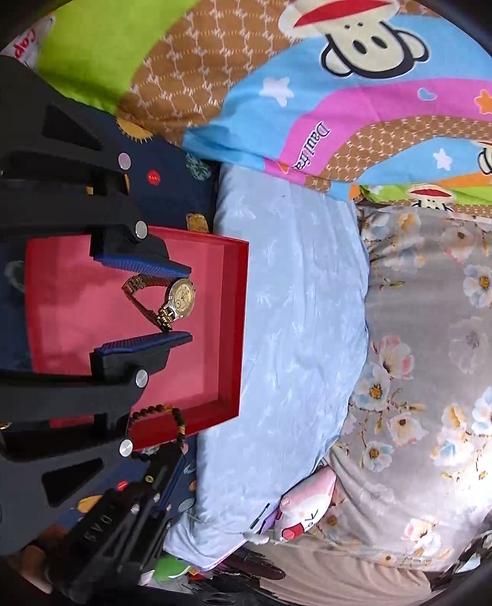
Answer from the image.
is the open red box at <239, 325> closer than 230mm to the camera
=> No
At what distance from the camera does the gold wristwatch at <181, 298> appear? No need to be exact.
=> 123mm
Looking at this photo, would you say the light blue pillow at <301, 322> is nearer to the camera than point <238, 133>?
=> No
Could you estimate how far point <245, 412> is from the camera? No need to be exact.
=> 400mm
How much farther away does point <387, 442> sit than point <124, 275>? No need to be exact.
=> 517mm
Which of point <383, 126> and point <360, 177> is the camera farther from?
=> Point <360, 177>
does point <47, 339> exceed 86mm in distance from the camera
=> Yes
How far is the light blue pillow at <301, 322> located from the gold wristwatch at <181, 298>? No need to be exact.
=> 433mm
